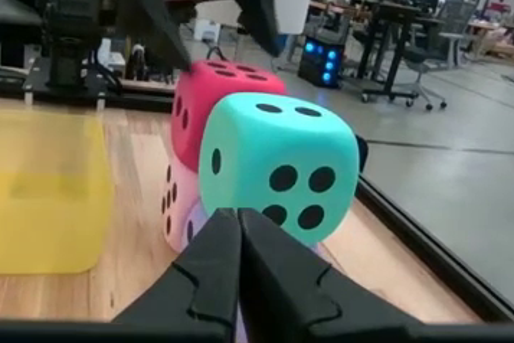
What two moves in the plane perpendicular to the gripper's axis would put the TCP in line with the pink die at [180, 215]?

2.1 cm left; 12.4 cm down

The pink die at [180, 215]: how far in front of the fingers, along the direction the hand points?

around 22.7 cm

